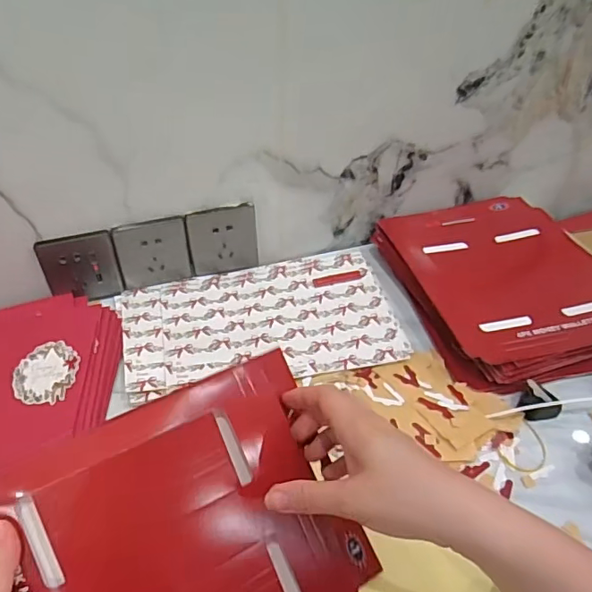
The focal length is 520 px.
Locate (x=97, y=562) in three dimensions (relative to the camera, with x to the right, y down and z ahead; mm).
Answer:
(-127, 169, 315)

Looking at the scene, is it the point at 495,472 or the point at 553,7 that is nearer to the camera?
the point at 495,472

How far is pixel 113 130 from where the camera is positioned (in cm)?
52.3

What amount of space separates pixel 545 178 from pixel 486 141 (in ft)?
0.46

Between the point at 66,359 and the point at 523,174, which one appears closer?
the point at 66,359

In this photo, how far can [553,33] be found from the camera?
636 millimetres

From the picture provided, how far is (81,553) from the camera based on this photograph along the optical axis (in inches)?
12.28

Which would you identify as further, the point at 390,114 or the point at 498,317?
the point at 390,114

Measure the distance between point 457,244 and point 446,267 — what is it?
0.04 m

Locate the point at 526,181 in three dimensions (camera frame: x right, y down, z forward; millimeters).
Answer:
(319, -158, 770)

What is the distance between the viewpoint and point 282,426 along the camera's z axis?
39.0cm

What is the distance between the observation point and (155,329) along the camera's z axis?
594mm

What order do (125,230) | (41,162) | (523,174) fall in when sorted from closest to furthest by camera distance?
(41,162) < (125,230) < (523,174)

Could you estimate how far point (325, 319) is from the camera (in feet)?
2.00

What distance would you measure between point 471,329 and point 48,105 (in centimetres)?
47.4

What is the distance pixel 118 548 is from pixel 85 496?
4.0 centimetres

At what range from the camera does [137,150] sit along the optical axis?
545 mm

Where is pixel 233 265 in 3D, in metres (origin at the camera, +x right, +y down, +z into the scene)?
(-0.083, -0.038, 0.679)

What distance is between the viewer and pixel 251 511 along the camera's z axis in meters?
0.36

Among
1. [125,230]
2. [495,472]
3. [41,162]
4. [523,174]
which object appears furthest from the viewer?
[523,174]

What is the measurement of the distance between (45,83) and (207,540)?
1.373 ft

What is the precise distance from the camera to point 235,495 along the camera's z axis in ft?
1.18

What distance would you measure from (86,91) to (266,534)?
16.53 inches
